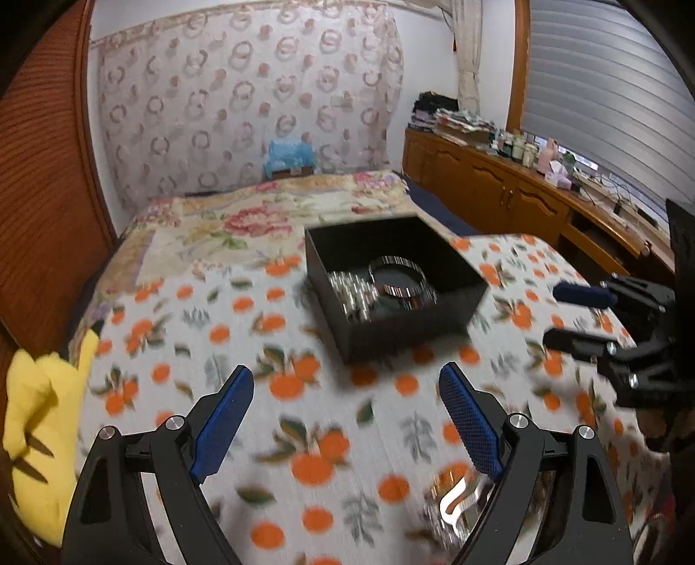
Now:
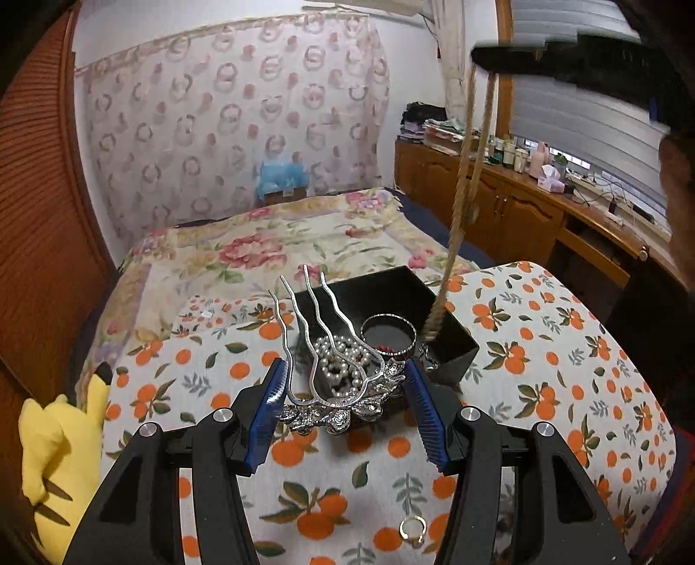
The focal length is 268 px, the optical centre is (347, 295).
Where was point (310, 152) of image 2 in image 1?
[320, 134]
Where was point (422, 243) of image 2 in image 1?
hidden
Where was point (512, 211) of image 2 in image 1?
[518, 204]
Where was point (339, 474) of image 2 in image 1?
[342, 410]
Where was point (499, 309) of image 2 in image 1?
[505, 271]
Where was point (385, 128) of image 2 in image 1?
[396, 115]
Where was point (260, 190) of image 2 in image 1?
[268, 168]
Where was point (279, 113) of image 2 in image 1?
[292, 93]
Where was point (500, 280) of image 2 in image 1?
[506, 247]
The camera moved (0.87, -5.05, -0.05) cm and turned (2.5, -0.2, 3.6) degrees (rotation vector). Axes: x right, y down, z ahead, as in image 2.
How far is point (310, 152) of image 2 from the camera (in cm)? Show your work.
Match in image 1: (320, 134)
Lens distortion: too large to triangulate
Depth ~ 180.9 cm
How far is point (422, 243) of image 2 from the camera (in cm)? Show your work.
Match in image 1: hidden, so can't triangulate
Depth ~ 101.8 cm
